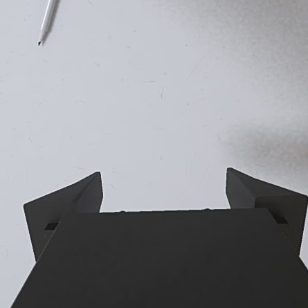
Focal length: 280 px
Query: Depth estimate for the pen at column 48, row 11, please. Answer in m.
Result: 0.310 m
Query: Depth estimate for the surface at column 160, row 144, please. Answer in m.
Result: 0.378 m
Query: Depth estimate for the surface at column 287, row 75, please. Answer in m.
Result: 0.340 m
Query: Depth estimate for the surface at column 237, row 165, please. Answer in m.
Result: 0.388 m
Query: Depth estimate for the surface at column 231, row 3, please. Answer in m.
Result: 0.312 m
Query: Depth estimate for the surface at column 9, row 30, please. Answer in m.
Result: 0.326 m
